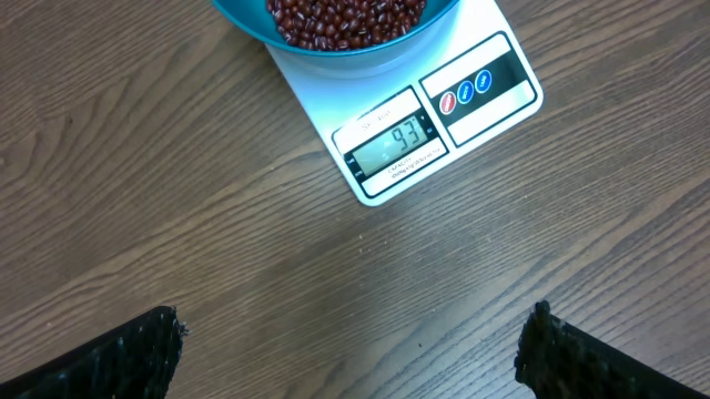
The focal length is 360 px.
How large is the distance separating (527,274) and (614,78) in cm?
15.9

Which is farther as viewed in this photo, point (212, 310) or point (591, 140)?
point (212, 310)

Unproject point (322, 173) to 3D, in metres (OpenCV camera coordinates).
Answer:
(-0.027, -0.021, 0.281)

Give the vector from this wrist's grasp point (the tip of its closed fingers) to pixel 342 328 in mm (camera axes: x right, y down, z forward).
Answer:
(-11, 67, 189)

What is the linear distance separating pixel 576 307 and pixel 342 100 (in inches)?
9.23

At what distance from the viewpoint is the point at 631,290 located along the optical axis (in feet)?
0.88

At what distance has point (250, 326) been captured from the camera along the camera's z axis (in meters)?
0.29

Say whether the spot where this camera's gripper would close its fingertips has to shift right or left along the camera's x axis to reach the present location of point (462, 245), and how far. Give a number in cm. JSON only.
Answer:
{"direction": "right", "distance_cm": 8.1}

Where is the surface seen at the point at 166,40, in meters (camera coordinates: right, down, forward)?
(-0.152, -0.128, 0.285)

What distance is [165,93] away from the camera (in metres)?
0.29

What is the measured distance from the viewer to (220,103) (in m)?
0.28

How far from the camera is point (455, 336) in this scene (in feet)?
0.91

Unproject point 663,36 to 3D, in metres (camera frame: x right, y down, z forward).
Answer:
(0.225, -0.121, 0.261)

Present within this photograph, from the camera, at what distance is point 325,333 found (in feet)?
0.94

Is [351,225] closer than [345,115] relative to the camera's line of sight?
No

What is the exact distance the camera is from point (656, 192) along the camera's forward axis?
265mm

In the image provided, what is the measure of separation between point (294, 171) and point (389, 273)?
0.11 meters

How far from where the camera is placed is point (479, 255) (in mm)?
275

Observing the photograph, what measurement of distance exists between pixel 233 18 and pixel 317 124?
0.10 metres

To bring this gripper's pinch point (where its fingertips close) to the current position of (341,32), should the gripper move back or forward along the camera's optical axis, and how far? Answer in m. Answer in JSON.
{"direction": "forward", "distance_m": 0.127}

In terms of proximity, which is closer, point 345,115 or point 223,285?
point 345,115

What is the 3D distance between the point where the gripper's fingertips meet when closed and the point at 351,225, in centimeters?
18.6

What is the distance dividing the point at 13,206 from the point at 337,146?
27.9 centimetres

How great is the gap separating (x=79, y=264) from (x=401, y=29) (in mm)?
312

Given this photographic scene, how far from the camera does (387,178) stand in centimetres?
26.2
